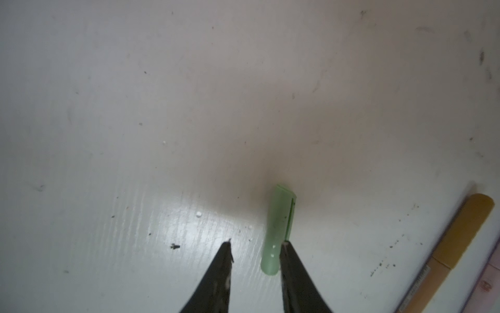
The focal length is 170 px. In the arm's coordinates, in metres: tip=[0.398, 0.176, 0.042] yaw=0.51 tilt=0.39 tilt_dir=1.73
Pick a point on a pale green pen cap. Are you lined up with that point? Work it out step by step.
Pale green pen cap: at (278, 219)
Where the gripper would land: (248, 223)
Offset right in the image ≈ 0.021 m
Offset up in the image ≈ 0.004 m
Image right, in the arm's axes = (cos(yaw), sin(yaw)) = (cos(0.51), sin(0.51)) = (0.873, 0.488)
Image up, in the arm's axes = (-sin(yaw), cos(yaw)) = (-0.488, 0.873)
Move = offset right × image right + offset up × image up = 0.021 × (0.873, 0.488) + 0.004 × (-0.488, 0.873) = (0.016, 0.014) m
Goal = tip + move = (0.398, 0.176) + (0.016, 0.014) = (0.414, 0.190) m
Length of the move = √(0.016² + 0.014²) = 0.021 m
Lined up (within 0.02 m)? 0.021 ≥ 0.02, so no
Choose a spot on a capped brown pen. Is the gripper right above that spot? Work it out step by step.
Capped brown pen: at (454, 238)
Where the gripper would land: (248, 223)
Offset right in the image ≈ 0.162 m
Offset up in the image ≈ -0.015 m
Image right, in the arm's axes = (cos(yaw), sin(yaw)) = (cos(0.51), sin(0.51)) = (0.873, 0.488)
Image up, in the arm's axes = (-sin(yaw), cos(yaw)) = (-0.488, 0.873)
Move = offset right × image right + offset up × image up = 0.162 × (0.873, 0.488) + (-0.015) × (-0.488, 0.873) = (0.149, 0.066) m
Goal = tip + move = (0.398, 0.176) + (0.149, 0.066) = (0.547, 0.242) m
Length of the move = √(0.149² + 0.066²) = 0.163 m
Lined up (within 0.02 m)? 0.163 ≥ 0.02, so no
